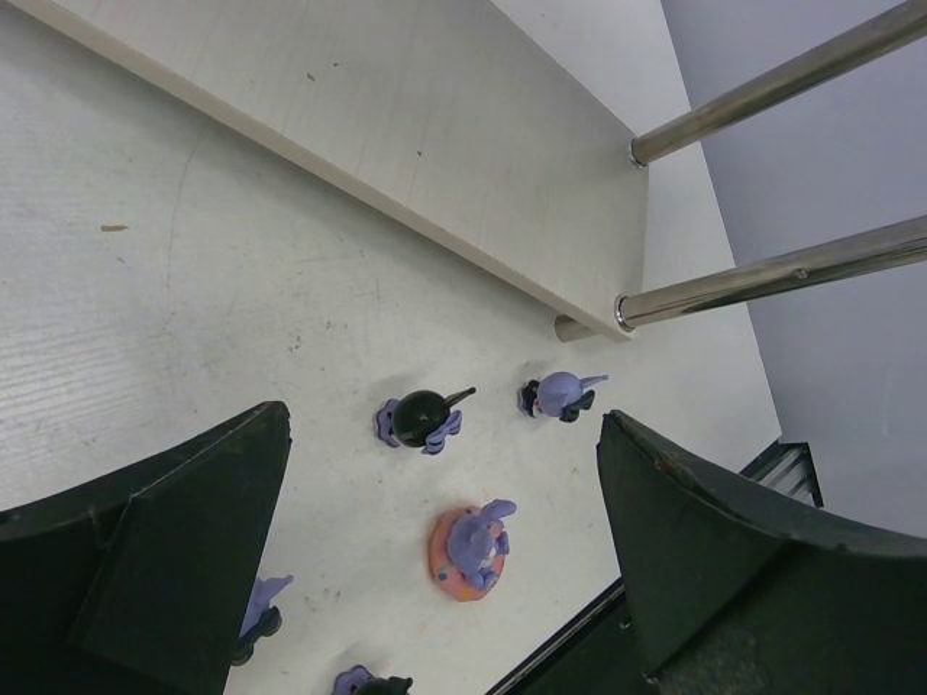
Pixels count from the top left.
Where is the purple rabbit at (478,539) left-right relative to the gripper fingers, and how far?
Answer: right 0.015 meters
Give the along-axis distance from the fingertip plane to the purple rabbit at (478,539).
Answer: around 0.050 meters
